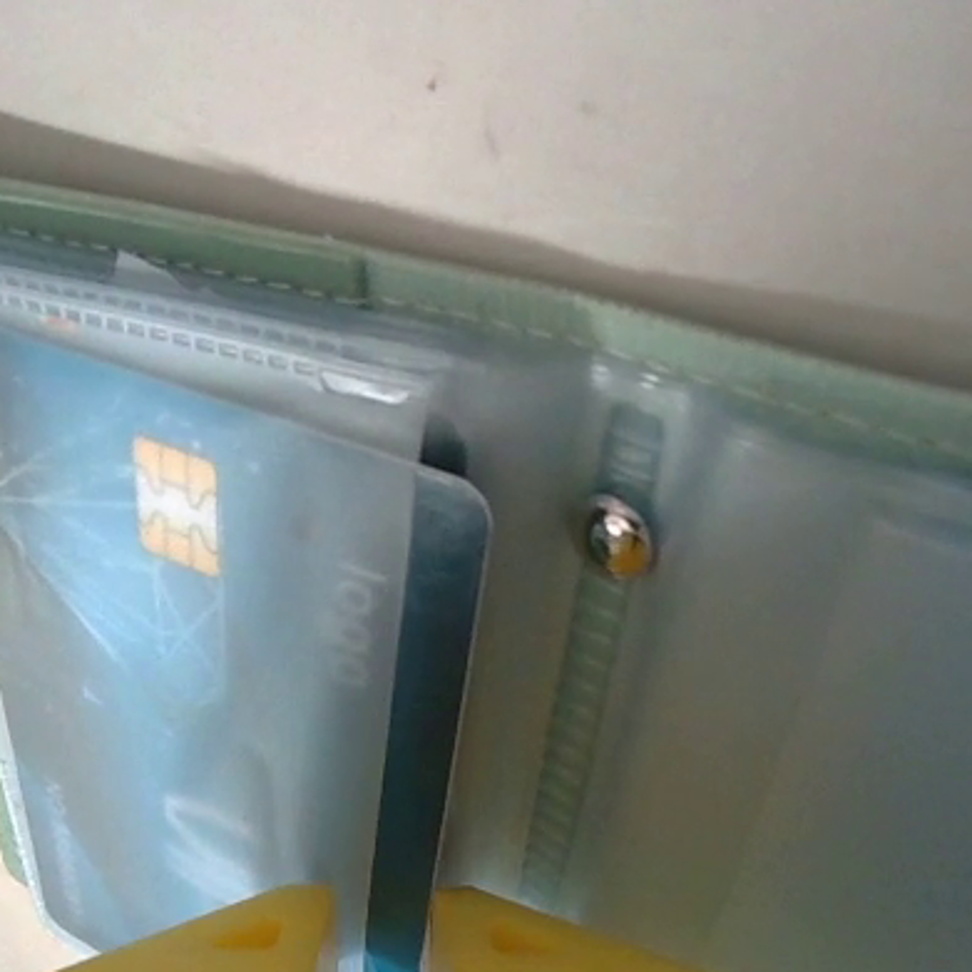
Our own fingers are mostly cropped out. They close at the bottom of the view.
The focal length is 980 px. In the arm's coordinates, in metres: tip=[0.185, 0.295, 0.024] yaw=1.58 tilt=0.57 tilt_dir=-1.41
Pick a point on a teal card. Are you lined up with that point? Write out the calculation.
Teal card: pixel (438, 734)
Where the gripper would land: (389, 925)
Offset right in the image ≈ 0.004 m
Offset up in the image ≈ 0.026 m
Image right, in the arm's axes = (cos(yaw), sin(yaw)) = (cos(1.58), sin(1.58)) = (-0.009, 1.000)
Image up, in the arm's axes = (-sin(yaw), cos(yaw)) = (-1.000, -0.009)
Move = offset right · image right + offset up · image up = 0.004 · (-0.009, 1.000) + 0.026 · (-1.000, -0.009) = (-0.026, 0.004) m
New position = tip + move = (0.185, 0.295) + (-0.026, 0.004) = (0.159, 0.299) m
Length of the move = √((-0.026)² + 0.004²) = 0.026 m
Lined up (within 0.02 m)? 0.026 ≥ 0.02, so no
